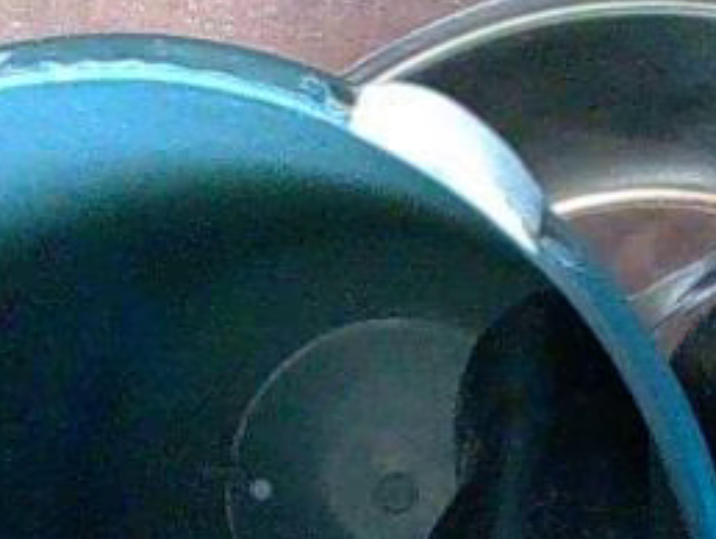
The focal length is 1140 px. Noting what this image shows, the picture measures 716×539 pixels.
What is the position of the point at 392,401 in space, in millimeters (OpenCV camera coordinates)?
(4, 14, 121)

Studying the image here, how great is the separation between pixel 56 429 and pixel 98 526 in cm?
1.3

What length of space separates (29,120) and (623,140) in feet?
0.372

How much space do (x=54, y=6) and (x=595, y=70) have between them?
0.128m

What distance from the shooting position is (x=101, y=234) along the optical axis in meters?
0.088

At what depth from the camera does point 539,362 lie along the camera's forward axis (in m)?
0.066

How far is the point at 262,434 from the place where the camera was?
0.124 metres

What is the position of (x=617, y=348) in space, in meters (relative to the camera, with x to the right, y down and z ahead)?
(0.013, 0.004, 0.057)

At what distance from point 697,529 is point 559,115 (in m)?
0.114

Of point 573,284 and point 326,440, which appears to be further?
point 326,440

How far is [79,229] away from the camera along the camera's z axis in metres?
0.085

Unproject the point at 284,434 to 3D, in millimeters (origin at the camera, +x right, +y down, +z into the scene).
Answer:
(-7, 18, 124)

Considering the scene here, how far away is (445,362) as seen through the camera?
118mm

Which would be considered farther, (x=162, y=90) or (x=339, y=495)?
(x=339, y=495)

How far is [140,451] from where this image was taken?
11.9 centimetres

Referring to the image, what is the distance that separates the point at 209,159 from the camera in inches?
2.89

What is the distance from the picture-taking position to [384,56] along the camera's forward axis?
0.170 metres

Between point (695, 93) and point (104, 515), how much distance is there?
0.310 feet

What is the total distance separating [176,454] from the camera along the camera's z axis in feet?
0.399

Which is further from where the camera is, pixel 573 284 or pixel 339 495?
pixel 339 495

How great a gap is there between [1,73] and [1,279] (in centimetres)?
2.8
